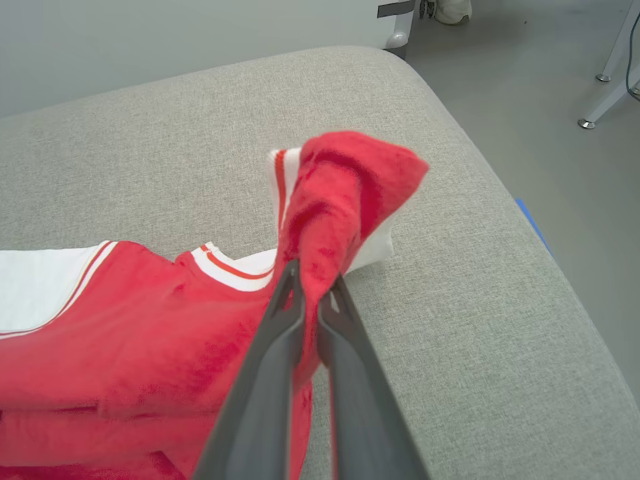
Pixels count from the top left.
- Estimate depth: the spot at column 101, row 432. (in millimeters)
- 147 millimeters.
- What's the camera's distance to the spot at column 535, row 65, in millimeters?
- 1124 millimeters.
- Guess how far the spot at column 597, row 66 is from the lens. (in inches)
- 43.8 inches.
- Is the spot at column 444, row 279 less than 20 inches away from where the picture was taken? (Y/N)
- Y.
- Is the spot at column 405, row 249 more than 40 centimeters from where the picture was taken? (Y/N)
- N.
